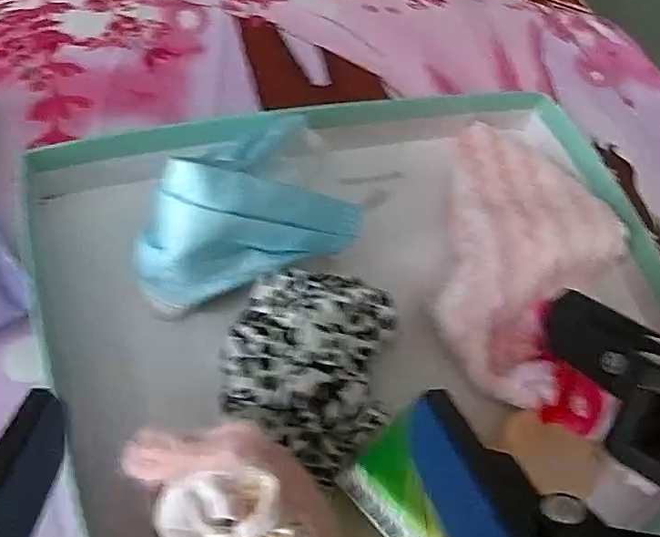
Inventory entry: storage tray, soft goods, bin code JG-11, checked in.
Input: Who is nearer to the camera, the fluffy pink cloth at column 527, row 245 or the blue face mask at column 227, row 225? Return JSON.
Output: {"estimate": "blue face mask"}
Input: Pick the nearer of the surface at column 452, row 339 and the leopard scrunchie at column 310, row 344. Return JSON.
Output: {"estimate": "leopard scrunchie at column 310, row 344"}
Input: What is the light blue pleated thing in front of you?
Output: A disposable face mask
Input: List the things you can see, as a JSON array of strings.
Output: ["shallow box with a green rim", "blue face mask", "black and white patterned fabric item", "fluffy pink fabric item", "pink and white soft item", "green and blue packet", "pink floral cloth", "black gripper parts"]
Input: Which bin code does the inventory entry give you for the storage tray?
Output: The bin code is JG-11.
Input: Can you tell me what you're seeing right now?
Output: I see a shallow box with a pale green rim on a pink floral cloth, holding several soft items and a green and blue packet, with parts of a black gripper at the edges.
